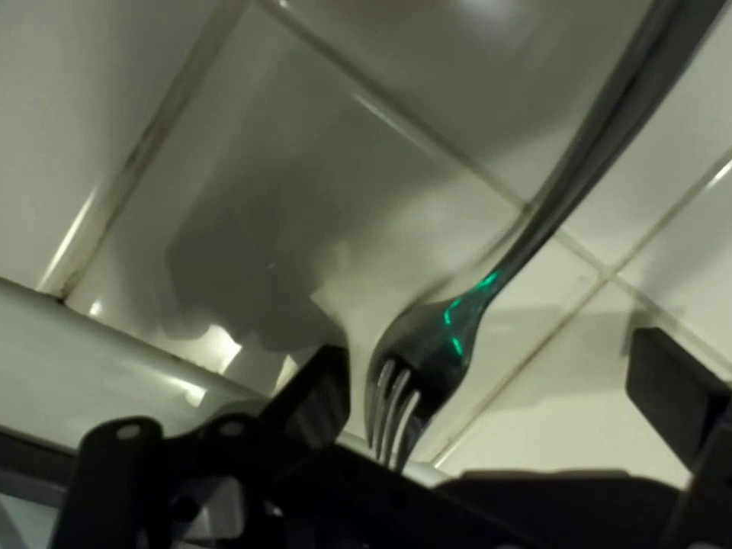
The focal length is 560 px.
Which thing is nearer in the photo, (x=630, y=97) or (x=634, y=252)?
(x=630, y=97)

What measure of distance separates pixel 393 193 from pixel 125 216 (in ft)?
0.19

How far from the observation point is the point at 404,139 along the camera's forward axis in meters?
0.12

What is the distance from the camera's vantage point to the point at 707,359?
0.17 metres

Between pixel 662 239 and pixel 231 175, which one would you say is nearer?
pixel 231 175

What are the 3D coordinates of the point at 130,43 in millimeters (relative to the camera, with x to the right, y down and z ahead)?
(-44, -43, 106)

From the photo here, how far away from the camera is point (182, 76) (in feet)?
0.36

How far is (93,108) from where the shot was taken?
0.363 ft

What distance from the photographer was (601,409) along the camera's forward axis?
0.18 meters

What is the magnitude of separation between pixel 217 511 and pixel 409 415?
0.182 ft

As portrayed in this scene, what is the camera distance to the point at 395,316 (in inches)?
5.76

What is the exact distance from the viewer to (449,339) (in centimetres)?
14.2

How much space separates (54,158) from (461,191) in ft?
0.29

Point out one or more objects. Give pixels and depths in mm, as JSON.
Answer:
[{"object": "metal fork", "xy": [428, 336], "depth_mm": 143}]

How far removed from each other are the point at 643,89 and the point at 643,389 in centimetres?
7.4

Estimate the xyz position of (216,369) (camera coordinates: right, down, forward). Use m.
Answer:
(-0.039, 0.025, 0.146)

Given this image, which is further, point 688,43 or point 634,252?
point 634,252

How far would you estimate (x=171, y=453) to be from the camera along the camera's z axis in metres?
0.10
